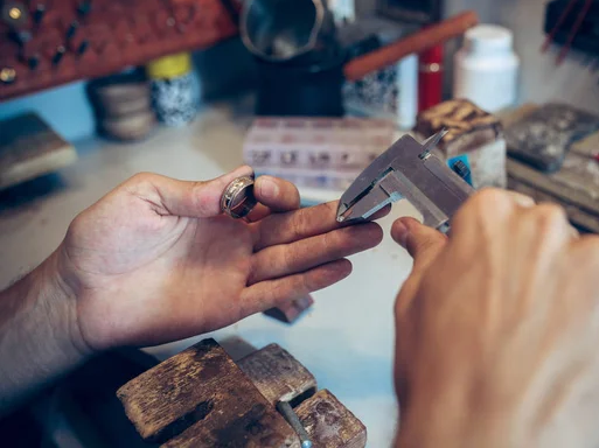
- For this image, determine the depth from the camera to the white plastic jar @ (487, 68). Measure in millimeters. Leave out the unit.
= 947
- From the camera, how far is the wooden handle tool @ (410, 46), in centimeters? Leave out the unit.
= 92.8
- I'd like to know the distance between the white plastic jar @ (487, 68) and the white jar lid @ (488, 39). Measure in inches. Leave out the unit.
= 1.4
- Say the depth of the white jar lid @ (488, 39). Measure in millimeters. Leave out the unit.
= 932
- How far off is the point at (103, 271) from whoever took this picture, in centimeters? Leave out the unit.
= 69.6
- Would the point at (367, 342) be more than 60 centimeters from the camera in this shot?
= yes
